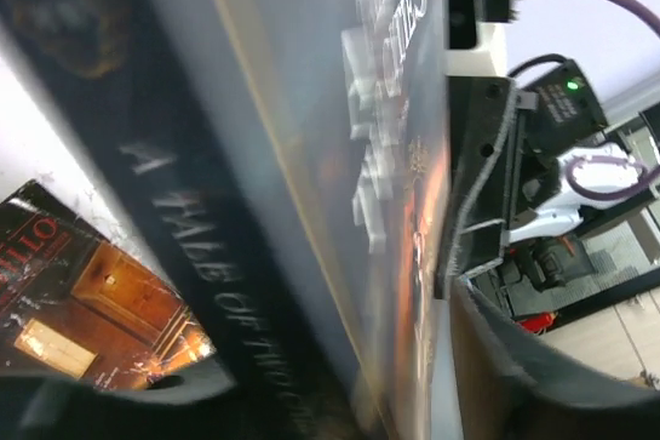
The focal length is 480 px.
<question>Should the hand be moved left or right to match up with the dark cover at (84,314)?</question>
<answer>left</answer>
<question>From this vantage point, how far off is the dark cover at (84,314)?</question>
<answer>28.7 centimeters</answer>
